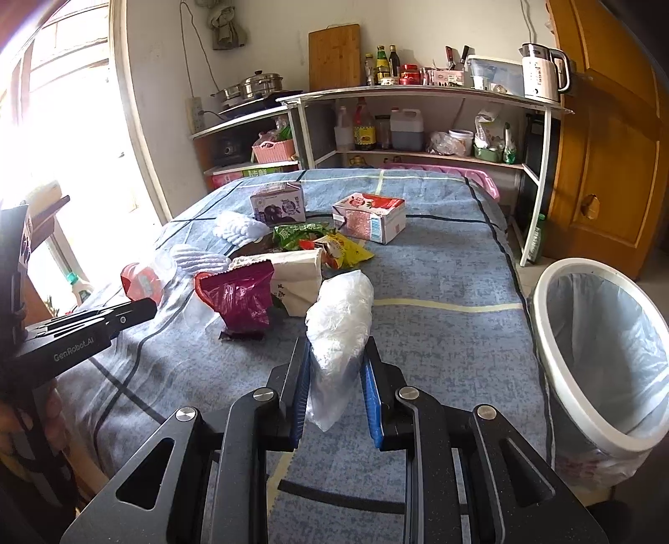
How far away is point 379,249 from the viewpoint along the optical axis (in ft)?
0.863

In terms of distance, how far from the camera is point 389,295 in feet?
0.713

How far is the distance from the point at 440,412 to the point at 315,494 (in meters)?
0.091

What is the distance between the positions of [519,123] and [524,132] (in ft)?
0.175

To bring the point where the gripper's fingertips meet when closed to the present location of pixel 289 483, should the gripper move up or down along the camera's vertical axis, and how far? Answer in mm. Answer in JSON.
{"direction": "down", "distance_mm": 74}

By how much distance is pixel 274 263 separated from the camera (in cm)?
19.9

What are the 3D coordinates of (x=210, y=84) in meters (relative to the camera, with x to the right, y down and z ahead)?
(-0.775, -1.239, 1.126)

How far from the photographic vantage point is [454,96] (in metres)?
0.733

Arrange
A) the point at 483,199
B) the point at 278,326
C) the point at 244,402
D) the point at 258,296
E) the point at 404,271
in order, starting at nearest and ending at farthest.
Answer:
the point at 244,402 < the point at 258,296 < the point at 278,326 < the point at 404,271 < the point at 483,199

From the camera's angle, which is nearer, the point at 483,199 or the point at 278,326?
the point at 278,326

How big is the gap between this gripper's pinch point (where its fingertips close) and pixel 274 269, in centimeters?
8.3

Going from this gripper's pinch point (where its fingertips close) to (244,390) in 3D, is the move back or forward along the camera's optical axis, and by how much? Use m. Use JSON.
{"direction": "forward", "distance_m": 0.029}

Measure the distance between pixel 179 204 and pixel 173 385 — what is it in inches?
56.34

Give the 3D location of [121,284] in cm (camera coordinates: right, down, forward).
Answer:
(-33.0, 0.4, 30.0)

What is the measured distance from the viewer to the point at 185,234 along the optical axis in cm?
38.2

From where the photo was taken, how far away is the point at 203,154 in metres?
1.277

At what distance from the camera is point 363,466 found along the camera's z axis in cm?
11.2

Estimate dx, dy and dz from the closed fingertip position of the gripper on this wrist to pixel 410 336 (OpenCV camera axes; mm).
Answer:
(54, 3, 47)

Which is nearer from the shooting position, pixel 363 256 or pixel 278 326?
pixel 278 326

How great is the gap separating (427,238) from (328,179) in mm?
275

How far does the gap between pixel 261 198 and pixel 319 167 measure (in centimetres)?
93.7

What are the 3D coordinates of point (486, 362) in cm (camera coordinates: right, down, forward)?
(10.6, 5.6, 14.8)

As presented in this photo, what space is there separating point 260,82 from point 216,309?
1335 mm

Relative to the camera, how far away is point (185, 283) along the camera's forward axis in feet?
0.901

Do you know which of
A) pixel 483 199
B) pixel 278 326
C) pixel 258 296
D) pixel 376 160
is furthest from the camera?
pixel 376 160

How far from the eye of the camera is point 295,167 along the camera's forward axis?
1.163m

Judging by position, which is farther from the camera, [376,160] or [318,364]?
[376,160]
